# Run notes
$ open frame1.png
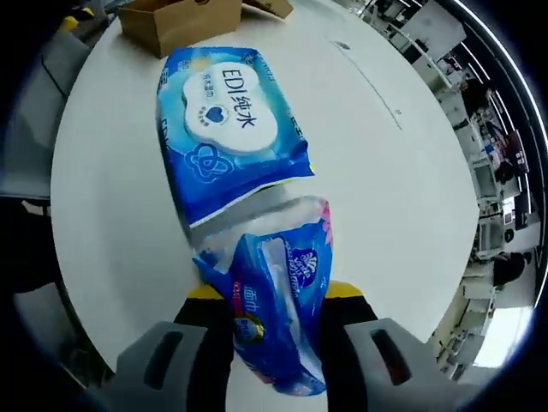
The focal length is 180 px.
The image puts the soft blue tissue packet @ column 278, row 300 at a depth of 0.07 m.
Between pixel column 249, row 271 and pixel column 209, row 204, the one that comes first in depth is pixel column 249, row 271.
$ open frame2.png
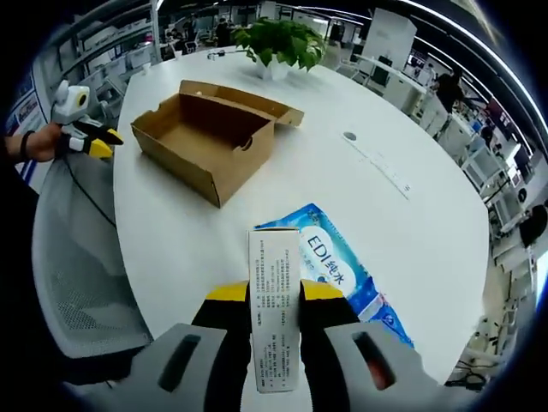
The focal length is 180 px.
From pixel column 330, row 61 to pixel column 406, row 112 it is 2.24 m.
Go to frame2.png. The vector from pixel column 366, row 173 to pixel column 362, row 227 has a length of 0.15 m.
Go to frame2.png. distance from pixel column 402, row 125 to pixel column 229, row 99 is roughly 0.69 m
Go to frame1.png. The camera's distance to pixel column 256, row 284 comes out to 0.07 m.
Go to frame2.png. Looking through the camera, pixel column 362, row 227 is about 0.30 m away.
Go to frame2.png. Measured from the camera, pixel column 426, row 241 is 0.29 m away.
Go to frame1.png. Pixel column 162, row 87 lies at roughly 0.12 m from the camera.
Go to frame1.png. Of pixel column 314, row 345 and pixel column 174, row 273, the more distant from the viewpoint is pixel column 174, row 273.
